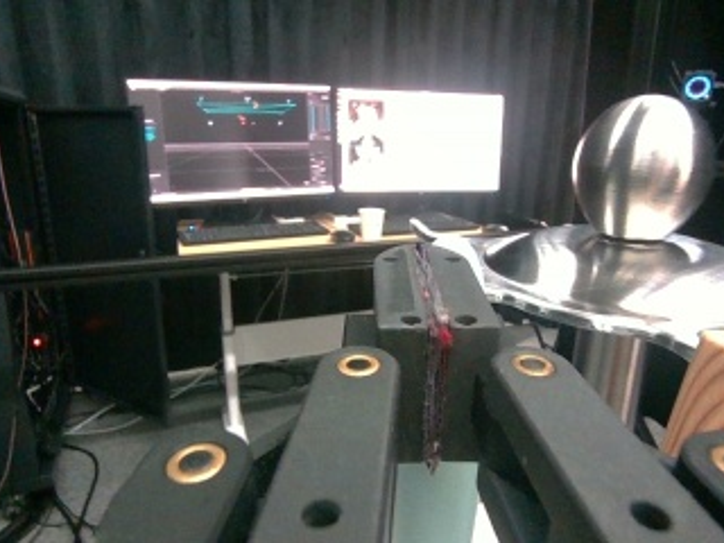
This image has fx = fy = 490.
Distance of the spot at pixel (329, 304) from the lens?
~2.02 m
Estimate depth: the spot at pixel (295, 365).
~2.26 m
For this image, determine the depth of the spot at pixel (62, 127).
~1.53 m
